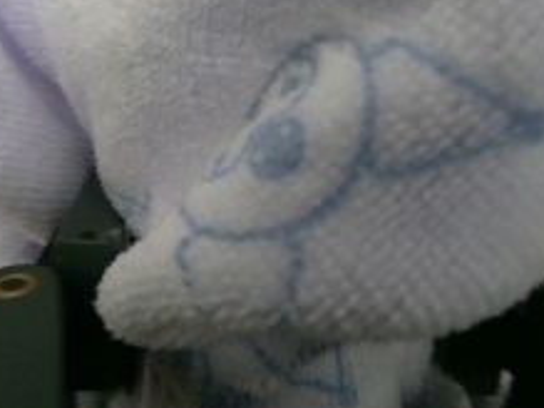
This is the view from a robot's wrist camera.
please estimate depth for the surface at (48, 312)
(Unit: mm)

64 millimeters

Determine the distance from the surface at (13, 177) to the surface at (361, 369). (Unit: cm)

5.9 centimeters

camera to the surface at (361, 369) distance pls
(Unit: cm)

7.5 centimeters

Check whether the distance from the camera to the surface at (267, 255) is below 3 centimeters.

No

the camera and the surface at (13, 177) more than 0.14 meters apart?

No

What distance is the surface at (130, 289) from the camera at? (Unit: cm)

6.6 centimeters

